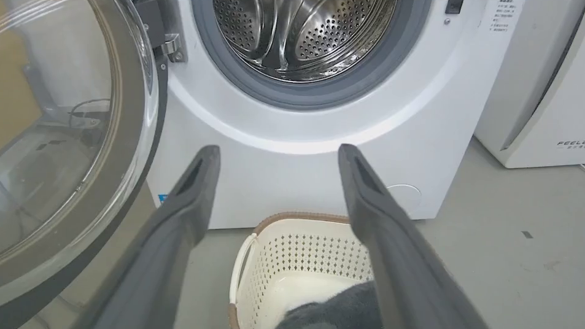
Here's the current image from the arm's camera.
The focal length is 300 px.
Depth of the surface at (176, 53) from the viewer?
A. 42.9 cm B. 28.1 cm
A.

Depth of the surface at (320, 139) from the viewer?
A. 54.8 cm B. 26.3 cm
A.

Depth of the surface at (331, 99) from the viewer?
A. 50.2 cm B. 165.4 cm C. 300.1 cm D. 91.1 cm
A.

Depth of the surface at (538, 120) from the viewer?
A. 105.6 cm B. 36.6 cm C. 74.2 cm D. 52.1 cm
C.

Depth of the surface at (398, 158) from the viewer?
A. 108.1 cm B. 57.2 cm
B.

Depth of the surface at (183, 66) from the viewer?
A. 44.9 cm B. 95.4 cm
A.

